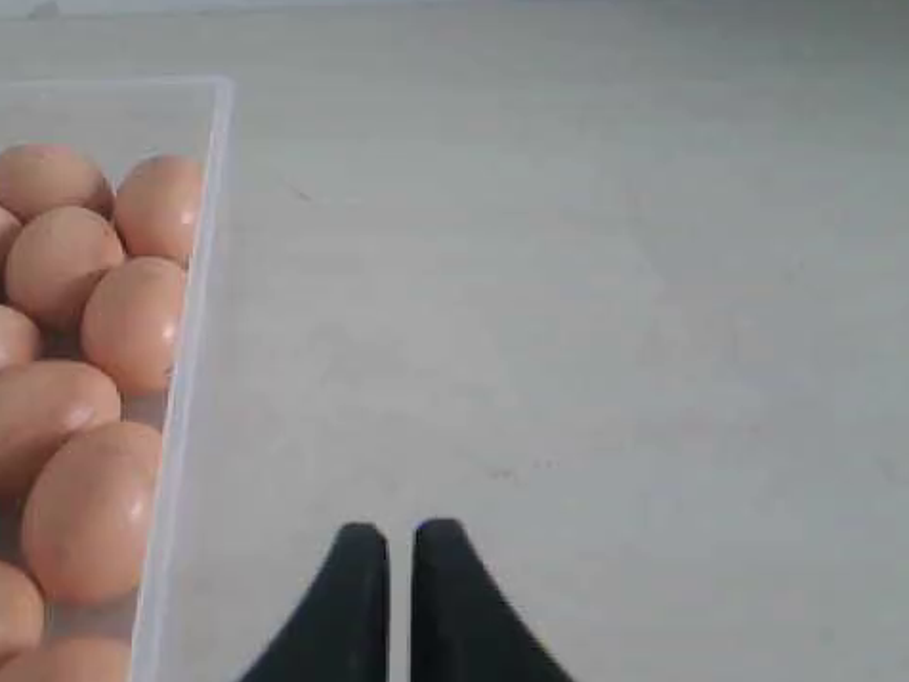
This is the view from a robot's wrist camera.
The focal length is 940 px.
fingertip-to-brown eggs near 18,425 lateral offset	Left 12 cm
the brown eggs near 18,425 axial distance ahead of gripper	16 cm
